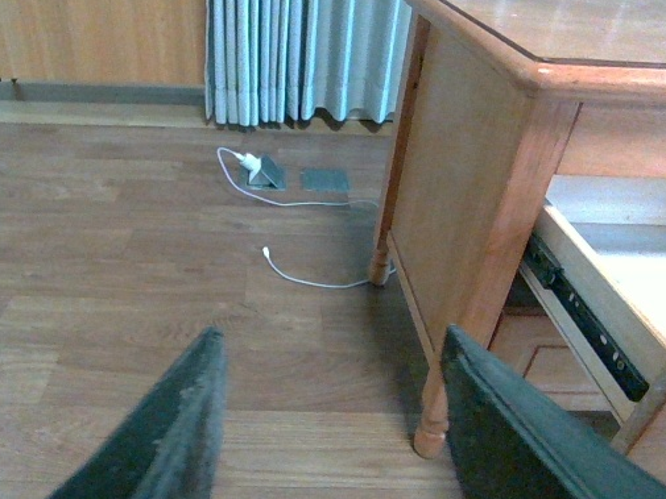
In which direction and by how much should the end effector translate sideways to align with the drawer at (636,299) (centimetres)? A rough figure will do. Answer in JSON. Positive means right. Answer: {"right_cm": 24}
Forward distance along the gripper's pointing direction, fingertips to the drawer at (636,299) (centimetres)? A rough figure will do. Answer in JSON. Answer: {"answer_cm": 21}
